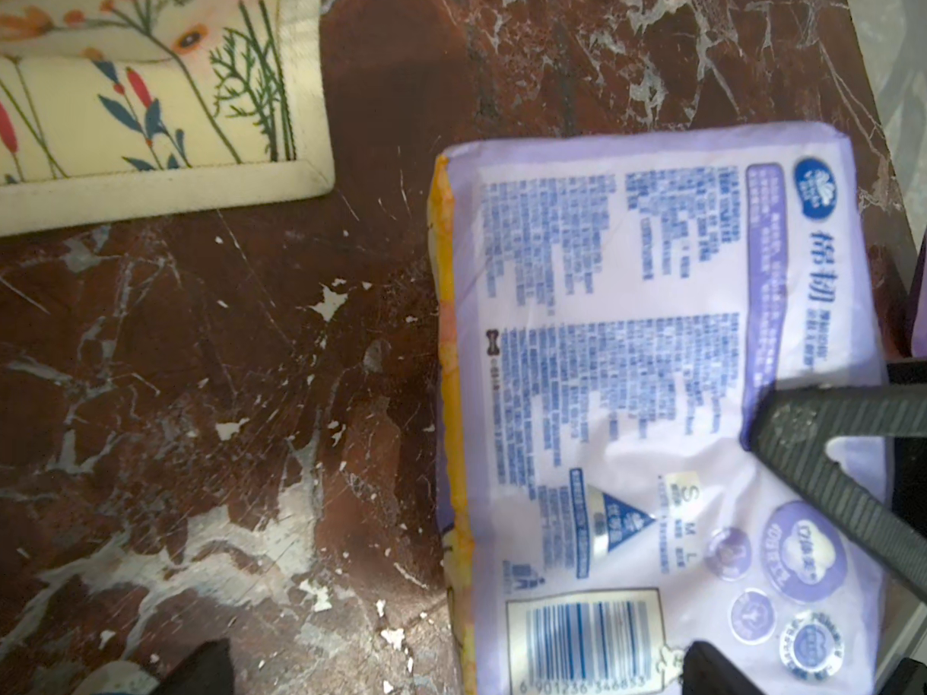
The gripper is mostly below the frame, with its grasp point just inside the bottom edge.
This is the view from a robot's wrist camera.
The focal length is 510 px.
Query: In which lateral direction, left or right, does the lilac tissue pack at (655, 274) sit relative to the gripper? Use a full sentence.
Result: To center on the lilac tissue pack at (655, 274), the arm must translate right.
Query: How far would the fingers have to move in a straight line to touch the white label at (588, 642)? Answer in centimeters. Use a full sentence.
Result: The distance from the fingertips to the white label at (588, 642) is 4.2 centimetres.
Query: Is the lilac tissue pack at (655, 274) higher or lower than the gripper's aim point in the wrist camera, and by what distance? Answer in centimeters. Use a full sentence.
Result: Relative to where the jaws point in the wrist view, the lilac tissue pack at (655, 274) is 5.5 centimetres up.
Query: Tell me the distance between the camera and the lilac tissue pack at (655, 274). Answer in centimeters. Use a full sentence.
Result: From where the picture was taken, the lilac tissue pack at (655, 274) is about 12.0 centimetres away.
